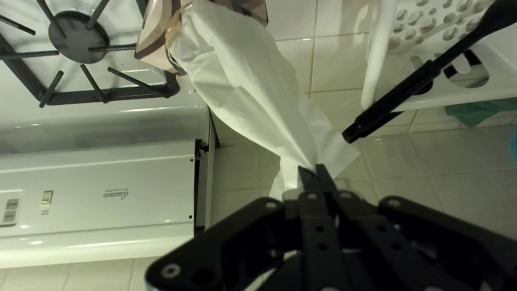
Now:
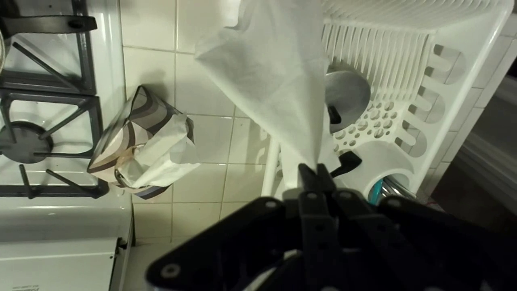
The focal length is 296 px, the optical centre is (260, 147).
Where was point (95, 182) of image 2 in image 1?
[164, 80]
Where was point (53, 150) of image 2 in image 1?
[109, 44]
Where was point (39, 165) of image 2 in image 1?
[103, 65]
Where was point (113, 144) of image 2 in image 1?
[153, 11]
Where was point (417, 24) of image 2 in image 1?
out of view
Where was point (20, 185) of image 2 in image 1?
[92, 89]
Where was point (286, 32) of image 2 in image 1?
out of view
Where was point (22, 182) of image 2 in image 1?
[91, 86]
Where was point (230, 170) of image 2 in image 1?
[318, 46]
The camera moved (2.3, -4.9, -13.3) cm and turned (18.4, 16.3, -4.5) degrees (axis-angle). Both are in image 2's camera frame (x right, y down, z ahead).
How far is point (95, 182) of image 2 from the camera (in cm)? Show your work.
Match in image 1: (164, 80)
Lens distortion: small
With the camera's turn undone = (164, 80) rotated by (-18.4, -16.3, 4.5) degrees = (65, 162)
Shift in x = 65 − 95 = -30 px
Pixels from centre = 65 − 260 = -195 px
Depth = (focal length × move right − pixels from centre × move ahead) / shift = (296 × 2.3 − (-195) × (-13.3)) / (-30) = (680.8 − 2593.5) / (-30) = -1912.7 / (-30) = 63.8 cm
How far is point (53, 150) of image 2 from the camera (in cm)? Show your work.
Match in image 1: (109, 44)
Lens distortion: small
With the camera's turn undone = (109, 44) rotated by (-18.4, -16.3, 4.5) degrees = (5, 117)
Shift in x = 5 − 53 = -48 px
Pixels from centre = 5 − 260 = -255 px
Depth = (focal length × move right − pixels from centre × move ahead) / shift = (296 × 2.3 − (-255) × (-13.3)) / (-48) = (680.8 − 3391.5) / (-48) = -2710.7 / (-48) = 56.5 cm
